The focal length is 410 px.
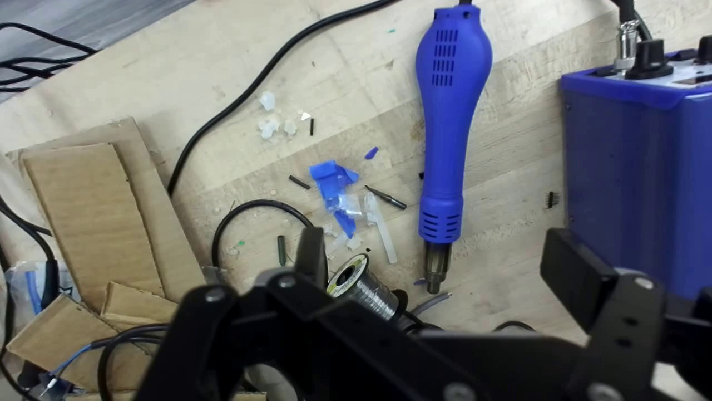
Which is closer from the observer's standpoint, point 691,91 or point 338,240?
point 691,91

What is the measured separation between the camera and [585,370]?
75 millimetres

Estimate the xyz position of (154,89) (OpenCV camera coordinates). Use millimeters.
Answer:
(-167, -92, 335)

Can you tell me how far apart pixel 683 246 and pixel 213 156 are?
34.1cm

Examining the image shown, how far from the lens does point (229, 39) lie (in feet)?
1.06

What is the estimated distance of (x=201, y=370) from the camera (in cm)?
8.2

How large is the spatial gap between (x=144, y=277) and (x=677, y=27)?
1.591 feet

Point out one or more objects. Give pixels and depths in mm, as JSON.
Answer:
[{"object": "elongated blue plastic handle", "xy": [448, 133], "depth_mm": 311}]

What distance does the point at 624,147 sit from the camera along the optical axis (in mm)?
260

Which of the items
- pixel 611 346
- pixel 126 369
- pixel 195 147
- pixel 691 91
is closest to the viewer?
pixel 611 346

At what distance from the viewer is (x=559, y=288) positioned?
0.15 metres

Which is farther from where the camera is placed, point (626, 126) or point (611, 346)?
point (626, 126)

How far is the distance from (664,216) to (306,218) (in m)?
0.27

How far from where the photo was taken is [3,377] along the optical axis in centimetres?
43.4

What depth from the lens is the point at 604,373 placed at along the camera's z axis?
74 millimetres

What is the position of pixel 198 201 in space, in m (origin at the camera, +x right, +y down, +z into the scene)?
(-0.145, 0.000, 0.370)

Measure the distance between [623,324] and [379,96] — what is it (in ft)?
0.90

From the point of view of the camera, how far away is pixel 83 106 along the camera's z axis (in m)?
0.34
